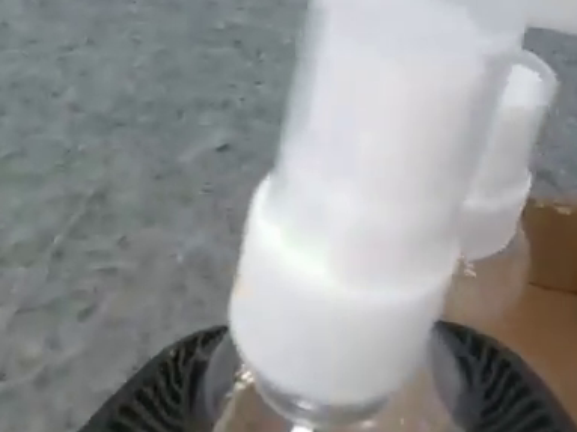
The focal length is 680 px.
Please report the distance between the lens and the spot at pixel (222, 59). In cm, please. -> 31.7 centimeters.
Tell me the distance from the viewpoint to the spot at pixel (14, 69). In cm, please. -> 31.6 centimeters.
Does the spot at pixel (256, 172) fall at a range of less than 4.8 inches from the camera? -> No.
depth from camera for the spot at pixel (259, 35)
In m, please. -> 0.326 meters.
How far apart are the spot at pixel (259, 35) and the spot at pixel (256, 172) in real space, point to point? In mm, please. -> 81 millimeters.
